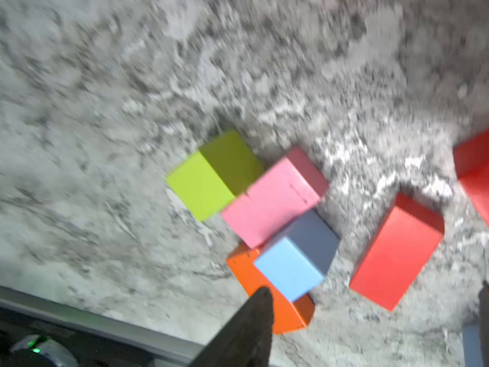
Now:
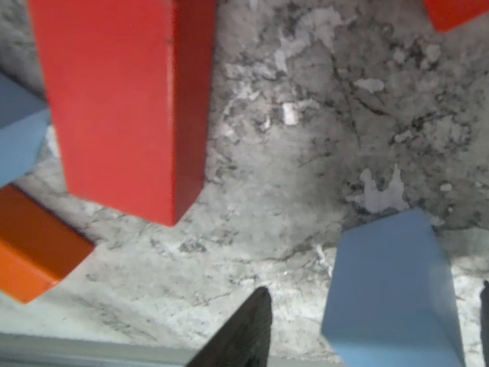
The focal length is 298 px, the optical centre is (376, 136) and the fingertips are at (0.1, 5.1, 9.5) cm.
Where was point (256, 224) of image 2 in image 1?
[416, 312]
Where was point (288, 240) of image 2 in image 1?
[430, 324]
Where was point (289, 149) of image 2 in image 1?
[449, 280]
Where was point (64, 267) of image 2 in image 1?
[306, 318]
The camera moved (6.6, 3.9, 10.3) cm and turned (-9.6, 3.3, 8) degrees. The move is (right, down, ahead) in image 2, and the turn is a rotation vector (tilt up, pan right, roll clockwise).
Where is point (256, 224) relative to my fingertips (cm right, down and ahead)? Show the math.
Match in image 1: (416, 312)
Lens distortion: small
Corrected for the turn = (416, 312) rotated by (9.6, -3.3, -8) degrees = (415, 244)
Shift in x = 415 - 256 = 159 px
Pixels from centre = 415 - 376 = 39 px
Depth = (focal length × move right - pixels from centre × move ahead) / shift = (298 × 6.6 - 39 × 10.3) / 159 = (1966.8 - 401.7) / 159 = 1565.1 / 159 = 9.8 cm
Right of the camera ≈ -4.0 cm
Down from the camera ≈ 2.7 cm
Offset = (right, down, depth) - fingertips = (-4.0, 2.7, 9.8) - (0.1, 5.1, 9.5) = (-4.1, -2.4, 0.3) cm
Would the fingertips close on that exact spot? no
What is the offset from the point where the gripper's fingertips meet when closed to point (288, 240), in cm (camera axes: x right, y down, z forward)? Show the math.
Match in image 1: (430, 324)
Lens distortion: small
Corrected for the turn = (430, 324) rotated by (9.6, -3.3, -8) degrees = (429, 252)
Shift in x = 429 - 288 = 141 px
Pixels from centre = 429 - 376 = 53 px
Depth = (focal length × move right - pixels from centre × move ahead) / shift = (298 × 6.6 - 53 × 10.3) / 141 = (1966.8 - 545.9) / 141 = 1420.9 / 141 = 10.1 cm
Right of the camera ≈ -3.0 cm
Down from the camera ≈ 3.3 cm
Offset = (right, down, depth) - fingertips = (-3.0, 3.3, 10.1) - (0.1, 5.1, 9.5) = (-3.1, -1.8, 0.6) cm
Would the fingertips close on that exact spot? maybe
